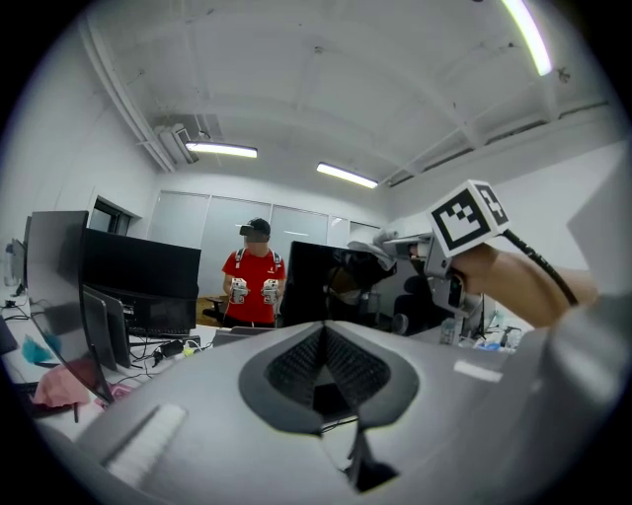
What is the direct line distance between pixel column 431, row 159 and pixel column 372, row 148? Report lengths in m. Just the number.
1.43
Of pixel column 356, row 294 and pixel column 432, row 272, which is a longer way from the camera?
pixel column 356, row 294
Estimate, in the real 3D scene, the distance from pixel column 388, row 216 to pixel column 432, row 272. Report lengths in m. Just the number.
4.01
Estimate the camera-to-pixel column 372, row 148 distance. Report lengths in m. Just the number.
2.37
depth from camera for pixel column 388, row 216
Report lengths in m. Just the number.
3.67
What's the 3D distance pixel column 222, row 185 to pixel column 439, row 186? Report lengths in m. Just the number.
4.29
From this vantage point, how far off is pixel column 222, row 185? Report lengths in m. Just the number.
2.44
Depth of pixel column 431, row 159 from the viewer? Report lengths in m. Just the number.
2.46
